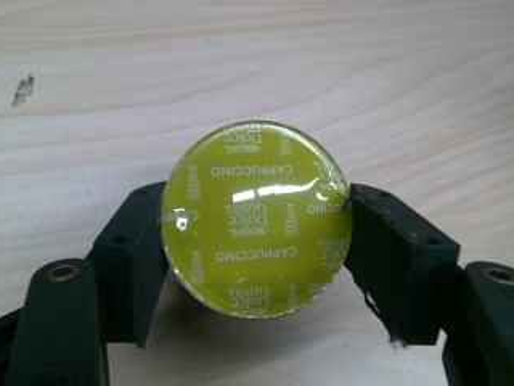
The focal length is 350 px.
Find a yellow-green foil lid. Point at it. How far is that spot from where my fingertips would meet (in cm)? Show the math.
Where the fingertips would meet: pixel (259, 216), depth ~ 11.4 cm
Yellow-green foil lid: pixel (256, 216), depth ~ 8.2 cm
Forward = object depth - fingertip depth = 8.2 - 11.4 = -3.2 cm
Right of the fingertips ~ -0.3 cm
Down from the fingertips ~ -0.2 cm
Straight-line distance = sqrt(forward**2 + right**2 + down**2) = sqrt((-3.2)**2 + (-0.3)**2 + (-0.2)**2) = 3.2 cm
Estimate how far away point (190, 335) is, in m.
0.12
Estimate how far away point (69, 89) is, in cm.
14.6
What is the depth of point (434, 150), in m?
0.17
